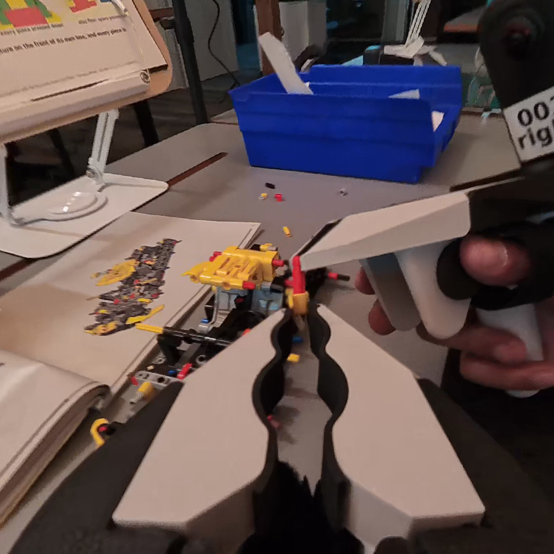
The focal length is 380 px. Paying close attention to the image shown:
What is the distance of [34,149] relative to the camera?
9.004ft

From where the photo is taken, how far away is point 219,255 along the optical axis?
0.945ft

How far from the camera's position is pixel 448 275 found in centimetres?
15.1

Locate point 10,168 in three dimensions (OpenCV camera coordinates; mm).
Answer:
(-1479, -557, 2389)

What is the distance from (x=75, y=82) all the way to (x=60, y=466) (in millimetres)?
395

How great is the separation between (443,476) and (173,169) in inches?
26.18

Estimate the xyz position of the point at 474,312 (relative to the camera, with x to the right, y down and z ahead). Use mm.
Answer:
(106, 21, 193)

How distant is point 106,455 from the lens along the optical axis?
0.073m

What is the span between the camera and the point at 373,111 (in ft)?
1.632

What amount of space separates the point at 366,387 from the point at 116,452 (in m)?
0.057

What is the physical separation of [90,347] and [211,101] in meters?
4.543

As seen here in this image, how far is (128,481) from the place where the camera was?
0.217 feet

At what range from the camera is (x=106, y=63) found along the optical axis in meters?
0.488

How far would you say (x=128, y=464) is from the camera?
2.76 inches

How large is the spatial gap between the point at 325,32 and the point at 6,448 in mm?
6014

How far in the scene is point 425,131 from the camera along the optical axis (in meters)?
0.480

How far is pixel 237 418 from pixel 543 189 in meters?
0.136

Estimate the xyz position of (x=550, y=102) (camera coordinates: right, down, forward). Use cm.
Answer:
(13.5, -8.2, 19.2)
